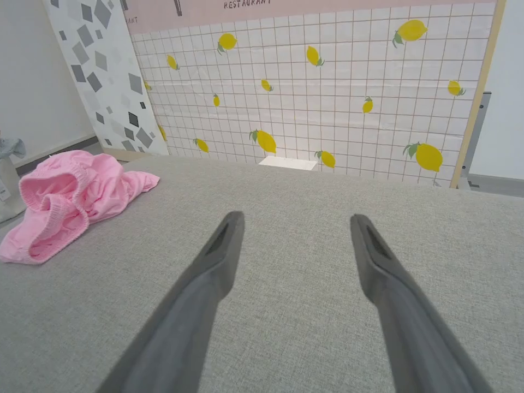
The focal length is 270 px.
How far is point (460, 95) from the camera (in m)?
0.72
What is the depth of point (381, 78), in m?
0.79
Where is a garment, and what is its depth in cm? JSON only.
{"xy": [75, 202], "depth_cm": 34.6}
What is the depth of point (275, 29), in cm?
83.9
